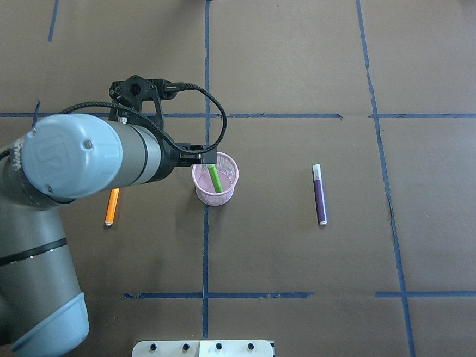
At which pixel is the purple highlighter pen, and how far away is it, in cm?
(320, 198), 81.7 cm
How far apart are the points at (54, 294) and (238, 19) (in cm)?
82.5
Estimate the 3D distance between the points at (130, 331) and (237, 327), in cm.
20.7
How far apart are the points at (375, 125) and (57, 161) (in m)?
0.77
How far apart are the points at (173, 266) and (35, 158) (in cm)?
49.6
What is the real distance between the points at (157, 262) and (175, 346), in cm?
16.1
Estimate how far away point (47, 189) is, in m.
0.34
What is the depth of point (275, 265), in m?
0.78
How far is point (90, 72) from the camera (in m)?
0.93
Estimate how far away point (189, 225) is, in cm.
80.7
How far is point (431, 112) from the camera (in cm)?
90.1
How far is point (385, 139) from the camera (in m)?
0.88
